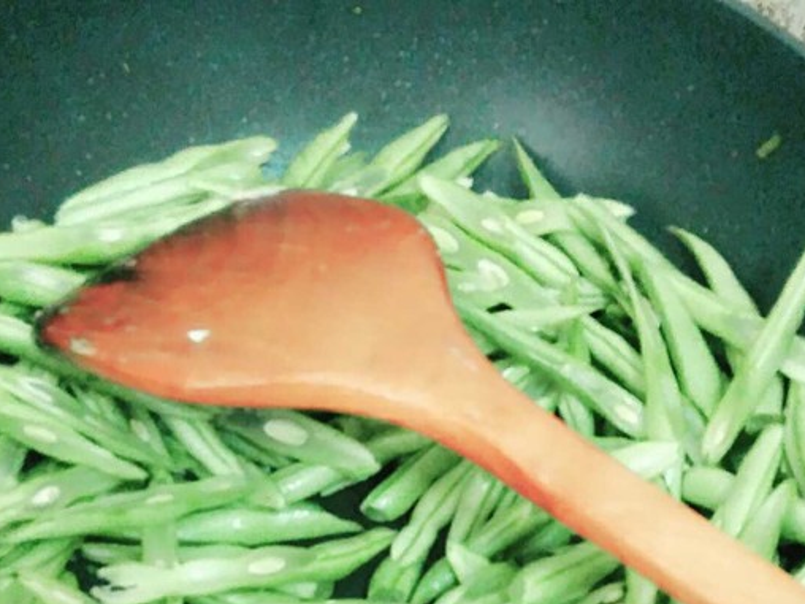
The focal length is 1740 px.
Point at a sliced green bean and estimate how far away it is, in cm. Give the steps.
Position in the image: (241, 569)
Endpoints: (95, 592), (387, 544)
Size in the image = √((387 − 95)² + (592 − 544)²) = 296 px
Real size ≈ 6.5 cm
Distance from the camera = focal length × real size / size in the image = 1740 × 6.5 / 296 = 38.2 cm
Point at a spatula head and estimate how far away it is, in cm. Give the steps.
Position in the image: (268, 306)
Endpoints: (40, 335), (446, 284)
Size in the image = √((446 − 40)² + (335 − 284)²) = 409 px
Real size ≈ 8.8 cm
Distance from the camera = focal length × real size / size in the image = 1740 × 8.8 / 409 = 37.4 cm
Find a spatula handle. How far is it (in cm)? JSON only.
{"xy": [647, 531], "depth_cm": 32.9}
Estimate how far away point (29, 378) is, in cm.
40.0
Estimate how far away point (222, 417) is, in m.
0.41
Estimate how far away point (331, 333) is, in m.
0.37
